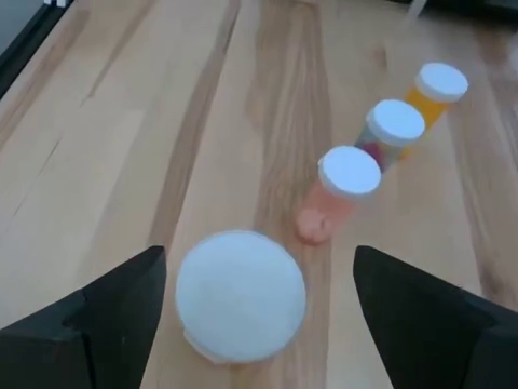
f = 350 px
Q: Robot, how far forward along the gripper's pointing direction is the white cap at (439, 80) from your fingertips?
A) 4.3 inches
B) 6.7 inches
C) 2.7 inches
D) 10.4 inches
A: A) 4.3 inches
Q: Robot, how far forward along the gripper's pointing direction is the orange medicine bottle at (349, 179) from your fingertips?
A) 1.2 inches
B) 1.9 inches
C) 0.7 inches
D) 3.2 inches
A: B) 1.9 inches
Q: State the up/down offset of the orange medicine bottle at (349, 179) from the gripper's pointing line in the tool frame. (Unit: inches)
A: 0.4 inches up
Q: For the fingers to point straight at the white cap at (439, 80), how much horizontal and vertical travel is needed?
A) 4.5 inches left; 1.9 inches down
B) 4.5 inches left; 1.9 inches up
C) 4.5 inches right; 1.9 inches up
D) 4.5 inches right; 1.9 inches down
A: C) 4.5 inches right; 1.9 inches up
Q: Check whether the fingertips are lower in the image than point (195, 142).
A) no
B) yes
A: B) yes
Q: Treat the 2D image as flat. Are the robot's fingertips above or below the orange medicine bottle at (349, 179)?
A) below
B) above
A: A) below
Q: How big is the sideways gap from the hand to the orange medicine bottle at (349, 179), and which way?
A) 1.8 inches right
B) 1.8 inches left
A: A) 1.8 inches right
